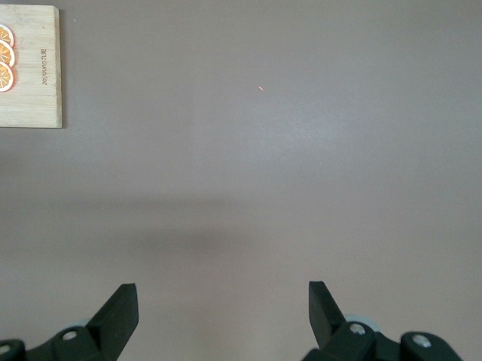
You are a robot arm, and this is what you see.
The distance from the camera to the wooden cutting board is 583 millimeters.
